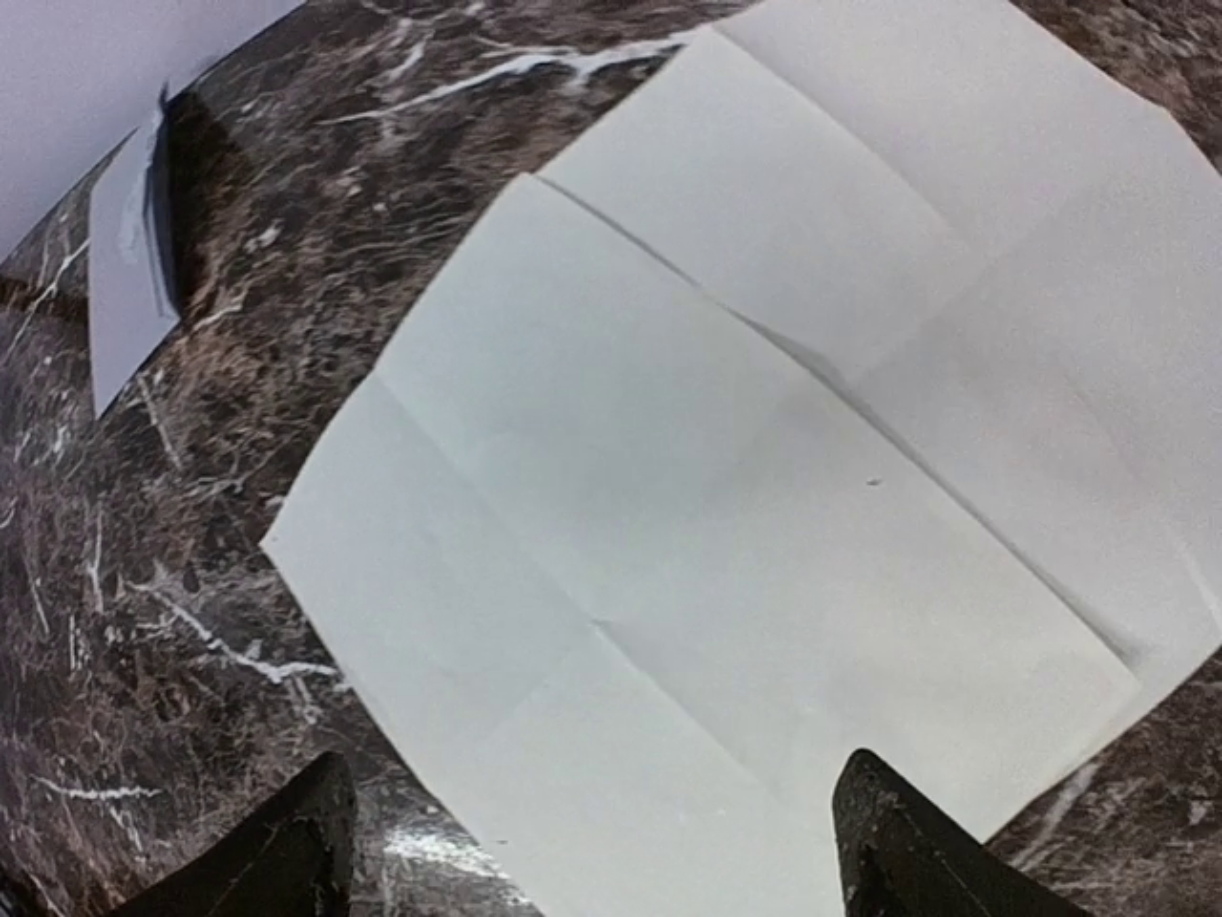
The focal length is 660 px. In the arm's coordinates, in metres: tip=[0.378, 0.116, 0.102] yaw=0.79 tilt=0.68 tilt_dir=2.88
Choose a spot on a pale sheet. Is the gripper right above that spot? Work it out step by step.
Pale sheet: pixel (927, 199)
Where the gripper would land: (717, 681)
Error right in the picture ≈ 0.071 m
Error up in the picture ≈ 0.136 m
Picture right, in the arm's axes = (cos(yaw), sin(yaw)) = (cos(0.79), sin(0.79)) = (0.704, 0.710)
Picture up, in the arm's axes = (-sin(yaw), cos(yaw)) = (-0.710, 0.704)
Move = error right × picture right + error up × picture up = 0.071 × (0.704, 0.710) + 0.136 × (-0.710, 0.704) = (-0.047, 0.146) m
New position = tip + move = (0.378, 0.116) + (-0.047, 0.146) = (0.331, 0.262) m
Length of the move = √((-0.047)² + 0.146²) = 0.153 m
Lined up (within 0.02 m)? 0.153 ≥ 0.02, so no
